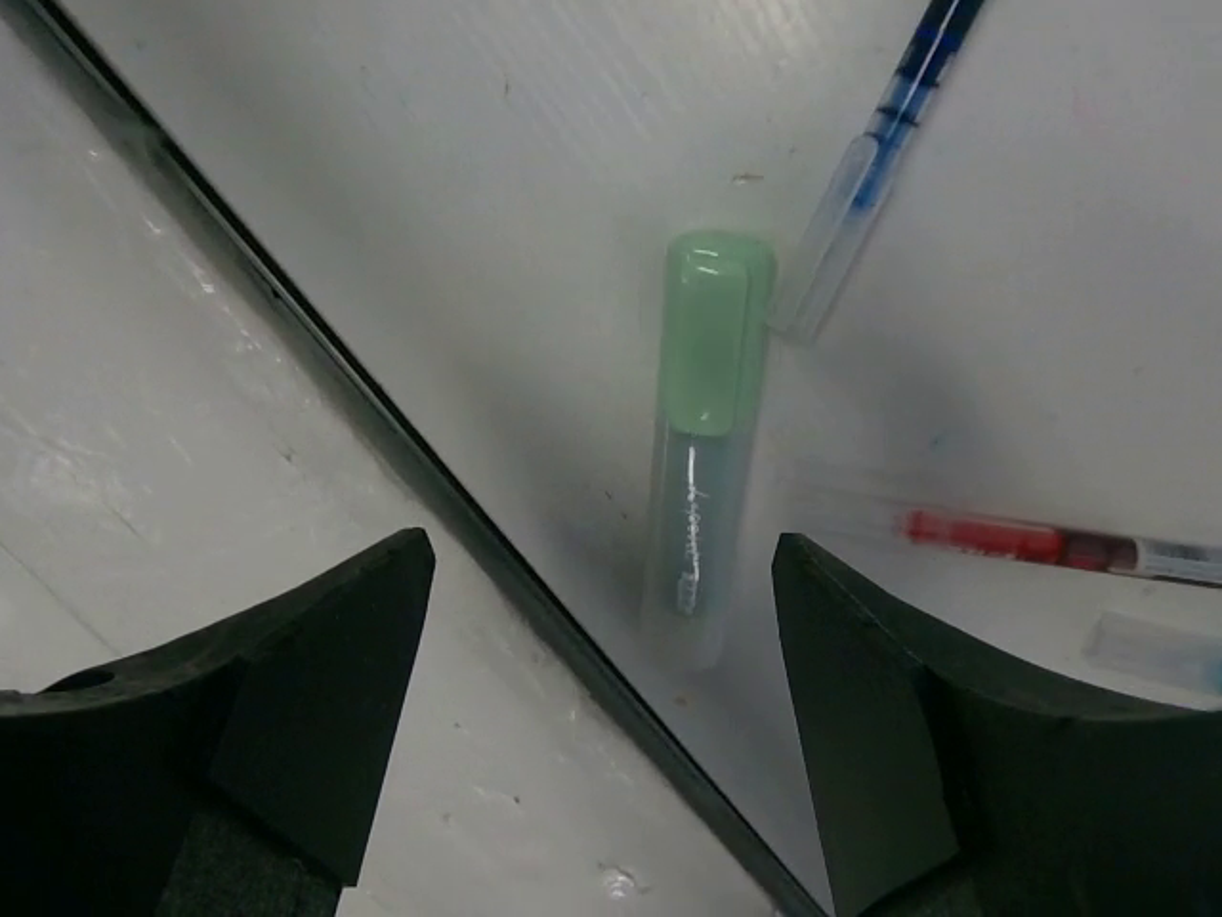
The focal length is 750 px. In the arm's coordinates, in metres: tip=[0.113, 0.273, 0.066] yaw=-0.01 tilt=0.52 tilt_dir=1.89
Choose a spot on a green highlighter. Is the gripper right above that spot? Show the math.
Green highlighter: pixel (701, 442)
Going straight down, the gripper lands at: (645, 449)
Offset right in the image ≈ 0.015 m
Offset up in the image ≈ 0.003 m
Image right, in the arm's axes = (cos(yaw), sin(yaw)) = (cos(-0.01), sin(-0.01)) = (1.000, -0.010)
Image up, in the arm's axes = (-sin(yaw), cos(yaw)) = (0.010, 1.000)
Move = offset right × image right + offset up × image up = 0.015 × (1.000, -0.010) + 0.003 × (0.010, 1.000) = (0.015, 0.003) m
Goal = tip + move = (0.113, 0.273) + (0.015, 0.003) = (0.128, 0.276) m
Length of the move = √(0.015² + 0.003²) = 0.015 m
Lined up (within 0.02 m)? 0.015 < 0.02, so yes
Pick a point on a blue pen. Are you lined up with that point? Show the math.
Blue pen: pixel (877, 153)
Going straight down, the gripper lands at: (645, 449)
Offset right in the image ≈ 0.051 m
Offset up in the image ≈ 0.074 m
Image right, in the arm's axes = (cos(yaw), sin(yaw)) = (cos(-0.01), sin(-0.01)) = (1.000, -0.010)
Image up, in the arm's axes = (-sin(yaw), cos(yaw)) = (0.010, 1.000)
Move = offset right × image right + offset up × image up = 0.051 × (1.000, -0.010) + 0.074 × (0.010, 1.000) = (0.052, 0.073) m
Goal = tip + move = (0.113, 0.273) + (0.052, 0.073) = (0.165, 0.346) m
Length of the move = √(0.052² + 0.073²) = 0.090 m
Lined up (within 0.02 m)? 0.090 ≥ 0.02, so no
